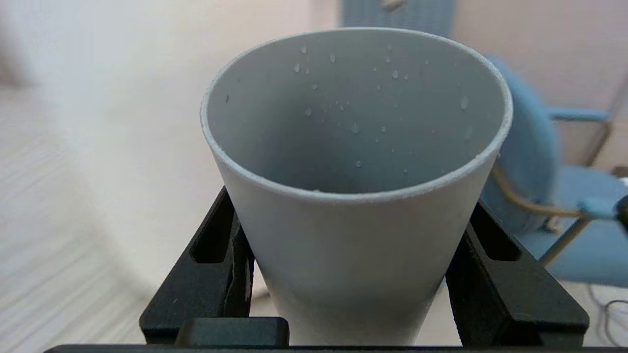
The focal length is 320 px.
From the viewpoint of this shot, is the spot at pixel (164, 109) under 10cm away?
no
